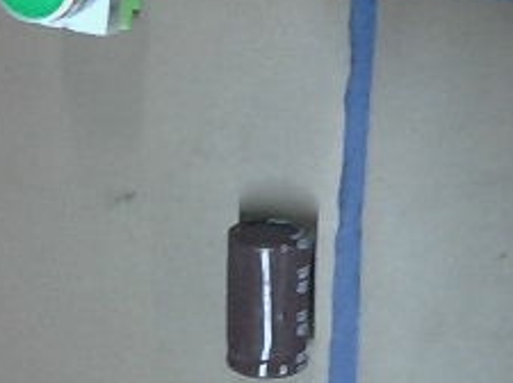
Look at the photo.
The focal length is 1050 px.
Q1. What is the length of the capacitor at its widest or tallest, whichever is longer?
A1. 5.6 cm

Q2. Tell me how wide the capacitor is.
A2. 2.9 cm

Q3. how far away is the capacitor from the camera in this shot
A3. 36.6 cm

